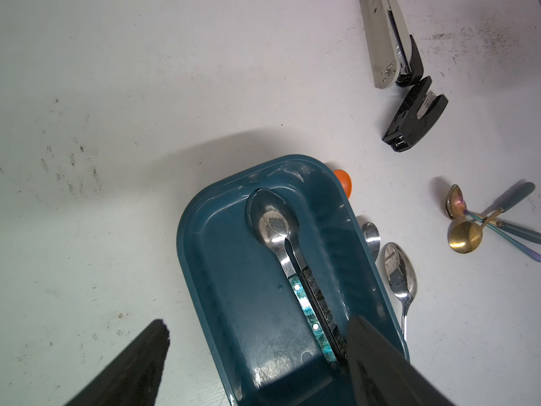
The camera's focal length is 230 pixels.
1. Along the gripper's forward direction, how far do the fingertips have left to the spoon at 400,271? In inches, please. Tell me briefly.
6.3 in more.
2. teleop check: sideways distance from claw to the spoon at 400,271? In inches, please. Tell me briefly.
7.1 in right, roughly.
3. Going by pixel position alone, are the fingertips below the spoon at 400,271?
Yes.
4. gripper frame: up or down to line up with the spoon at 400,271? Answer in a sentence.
Move down.
